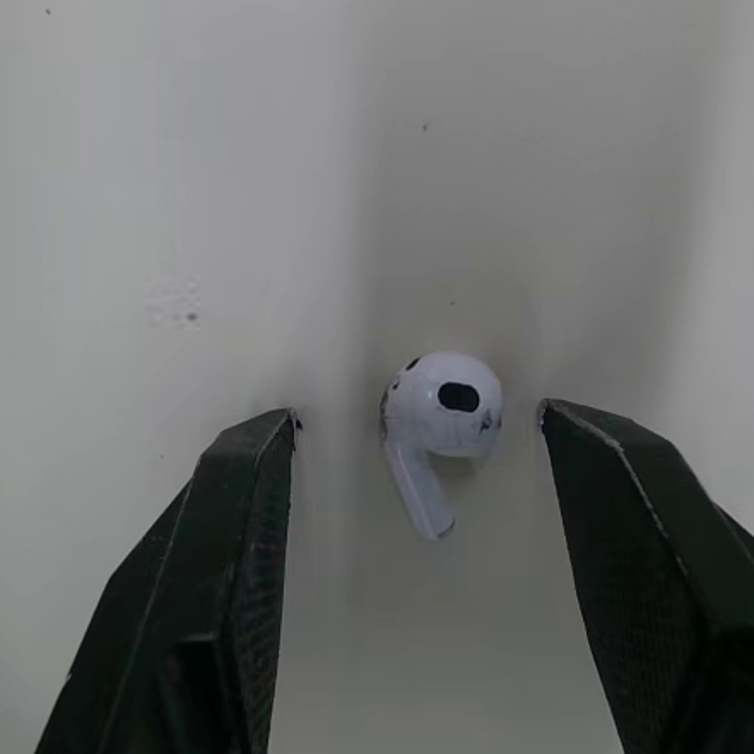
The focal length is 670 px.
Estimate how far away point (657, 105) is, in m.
0.09
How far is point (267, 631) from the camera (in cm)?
7.7
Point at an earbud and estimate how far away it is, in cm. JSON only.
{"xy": [441, 404], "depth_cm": 9.7}
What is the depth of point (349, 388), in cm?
10.3
